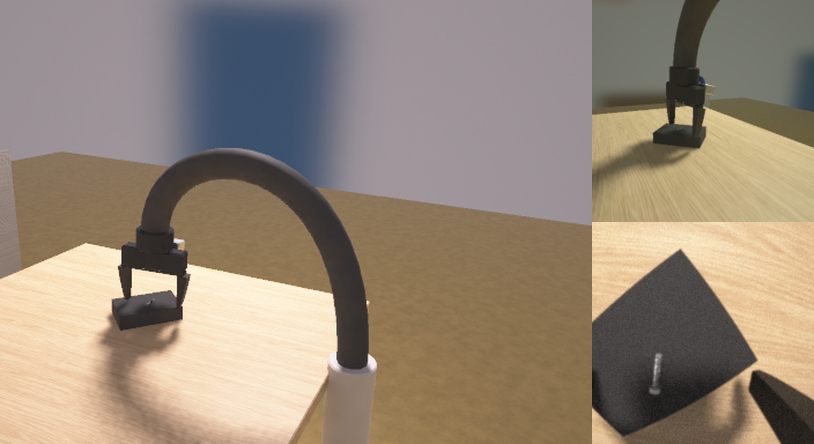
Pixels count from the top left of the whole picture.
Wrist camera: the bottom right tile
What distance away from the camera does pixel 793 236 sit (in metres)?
0.128

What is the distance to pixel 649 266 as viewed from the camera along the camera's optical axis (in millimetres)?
121

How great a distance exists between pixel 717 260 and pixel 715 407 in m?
0.131

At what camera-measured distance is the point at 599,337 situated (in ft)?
0.326

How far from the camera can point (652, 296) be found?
0.319 feet

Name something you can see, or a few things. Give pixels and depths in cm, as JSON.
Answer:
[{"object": "bolt", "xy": [655, 387], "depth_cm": 10.6}, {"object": "box", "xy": [651, 328], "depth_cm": 10.2}]

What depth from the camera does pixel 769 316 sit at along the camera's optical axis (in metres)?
0.142

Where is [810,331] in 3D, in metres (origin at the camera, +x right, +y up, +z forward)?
(0.107, 0.000, 0.152)

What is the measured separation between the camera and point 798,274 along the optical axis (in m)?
0.137

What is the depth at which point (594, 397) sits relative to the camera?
0.109 m

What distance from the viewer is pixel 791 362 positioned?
15.7 cm

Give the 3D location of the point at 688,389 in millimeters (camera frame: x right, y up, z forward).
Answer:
(-9, -39, 115)
